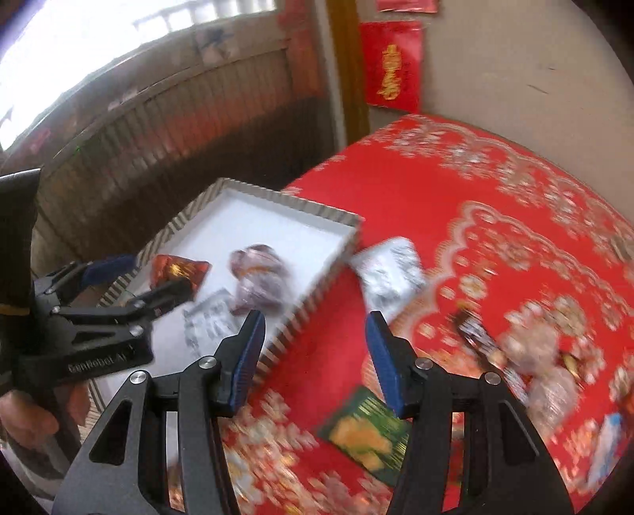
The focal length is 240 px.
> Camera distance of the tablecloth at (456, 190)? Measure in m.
0.290m.
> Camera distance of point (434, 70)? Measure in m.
0.396m.
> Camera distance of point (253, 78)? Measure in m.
0.397m.
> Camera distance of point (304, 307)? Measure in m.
0.192m.
